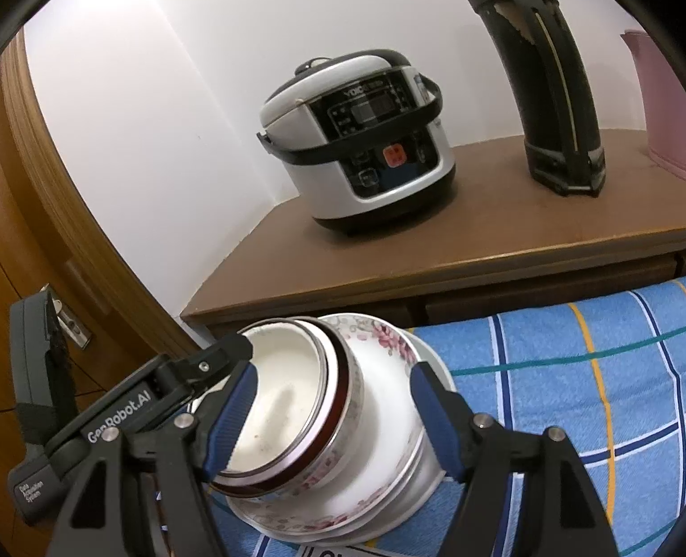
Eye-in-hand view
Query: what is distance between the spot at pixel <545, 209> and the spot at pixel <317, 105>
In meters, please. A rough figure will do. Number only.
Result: 0.25
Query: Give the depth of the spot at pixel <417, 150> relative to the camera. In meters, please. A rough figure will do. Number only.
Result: 0.25
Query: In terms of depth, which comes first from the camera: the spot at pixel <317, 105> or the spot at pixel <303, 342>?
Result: spot at pixel <303, 342>
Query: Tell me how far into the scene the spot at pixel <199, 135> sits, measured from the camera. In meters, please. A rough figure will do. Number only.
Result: 0.48
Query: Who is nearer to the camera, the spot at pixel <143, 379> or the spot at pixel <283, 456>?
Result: spot at pixel <143, 379>
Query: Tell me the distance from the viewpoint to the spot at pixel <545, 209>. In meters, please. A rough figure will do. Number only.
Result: 0.22
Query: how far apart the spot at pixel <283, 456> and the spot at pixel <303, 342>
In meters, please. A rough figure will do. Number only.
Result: 0.07
